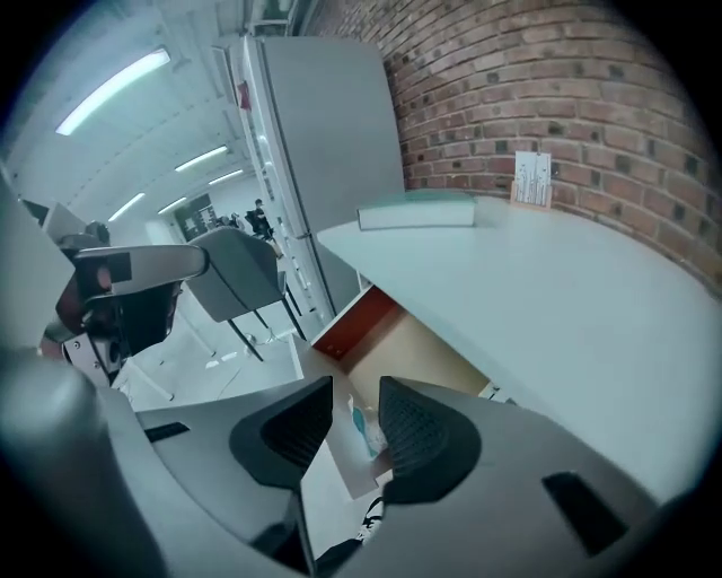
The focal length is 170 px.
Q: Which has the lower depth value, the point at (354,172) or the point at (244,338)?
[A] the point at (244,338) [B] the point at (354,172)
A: [B]
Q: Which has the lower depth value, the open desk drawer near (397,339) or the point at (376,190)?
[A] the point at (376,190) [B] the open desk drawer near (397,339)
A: [B]
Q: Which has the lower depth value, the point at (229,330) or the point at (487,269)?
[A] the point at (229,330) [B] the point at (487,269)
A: [B]
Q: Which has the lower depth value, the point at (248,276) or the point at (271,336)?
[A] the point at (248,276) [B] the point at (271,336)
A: [A]
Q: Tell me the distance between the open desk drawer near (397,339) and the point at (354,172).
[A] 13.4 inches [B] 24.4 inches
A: [B]
